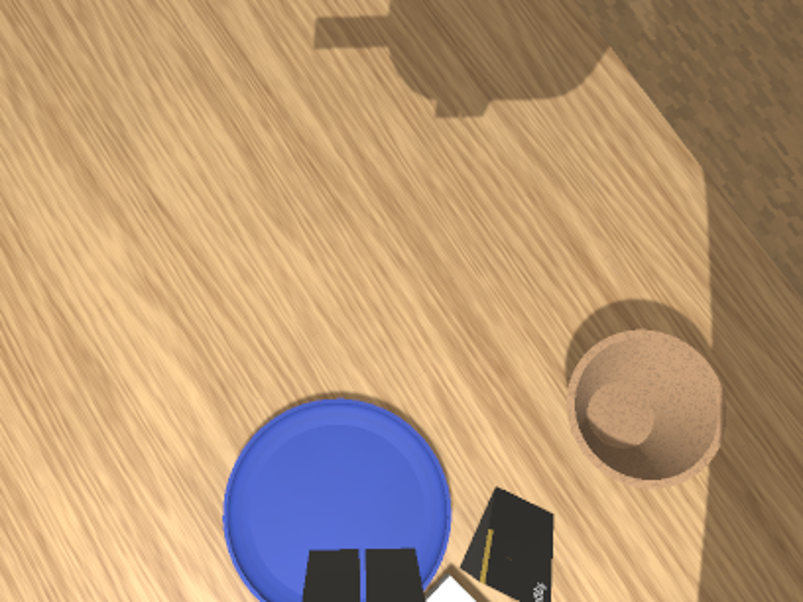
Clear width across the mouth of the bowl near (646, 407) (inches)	3.4
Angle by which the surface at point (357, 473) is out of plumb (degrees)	90
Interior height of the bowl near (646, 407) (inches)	1.7
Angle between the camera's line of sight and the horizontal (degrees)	74
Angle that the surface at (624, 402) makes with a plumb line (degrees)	90
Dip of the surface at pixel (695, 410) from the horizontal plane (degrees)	63
